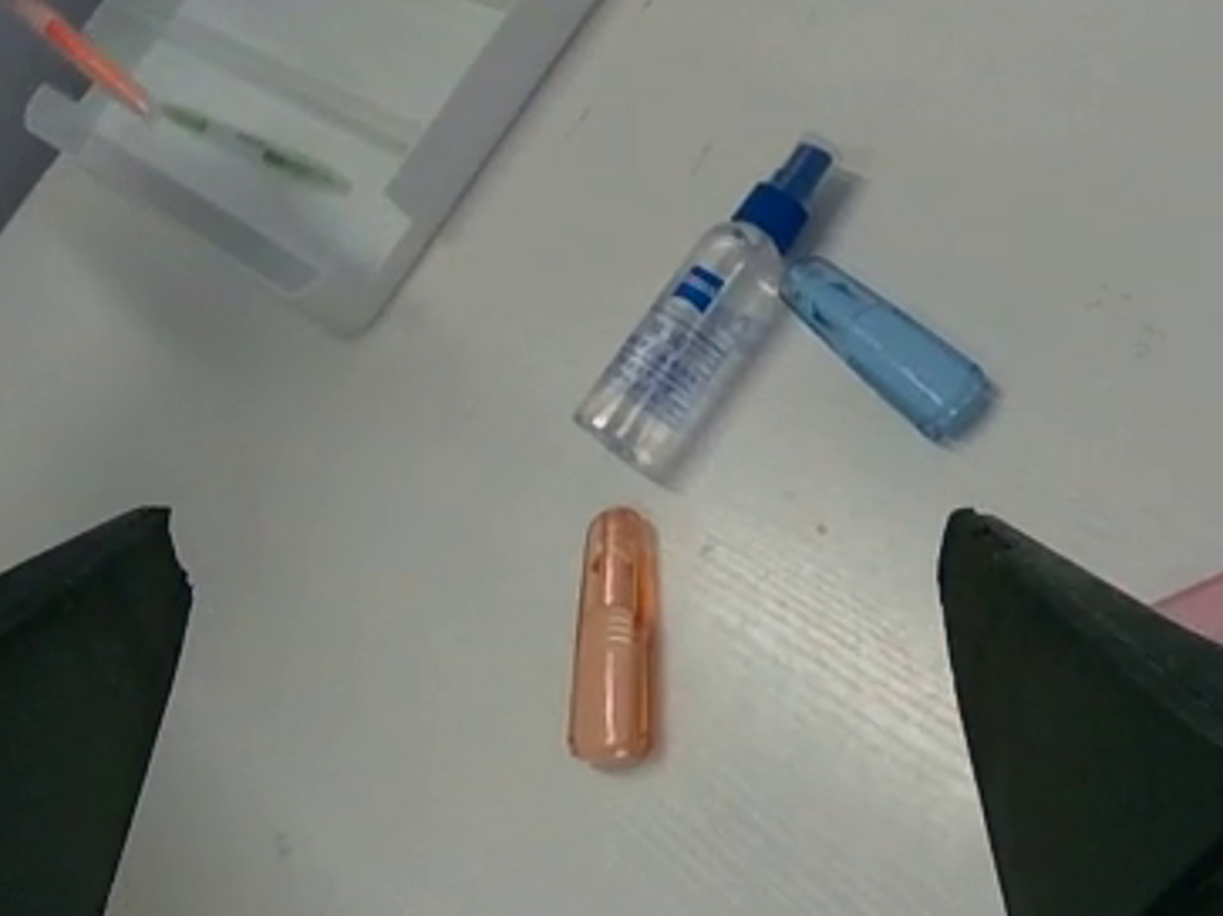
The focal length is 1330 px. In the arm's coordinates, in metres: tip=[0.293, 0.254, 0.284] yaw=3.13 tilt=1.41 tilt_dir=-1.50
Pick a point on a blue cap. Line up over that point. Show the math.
Blue cap: at (776, 207)
Where the gripper would land: (1041, 878)
Offset right in the image ≈ -0.051 m
Offset up in the image ≈ 0.217 m
Image right, in the arm's axes = (cos(yaw), sin(yaw)) = (cos(3.13), sin(3.13)) = (-1.000, 0.012)
Image up, in the arm's axes = (-sin(yaw), cos(yaw)) = (-0.012, -1.000)
Move = offset right × image right + offset up × image up = -0.051 × (-1.000, 0.012) + 0.217 × (-0.012, -1.000) = (0.048, -0.218) m
New position = tip + move = (0.293, 0.254) + (0.048, -0.218) = (0.341, 0.036) m
Length of the move = √(0.048² + (-0.218)²) = 0.223 m
Lined up to begin with (within 0.02 m)? 0.223 ≥ 0.02, so no
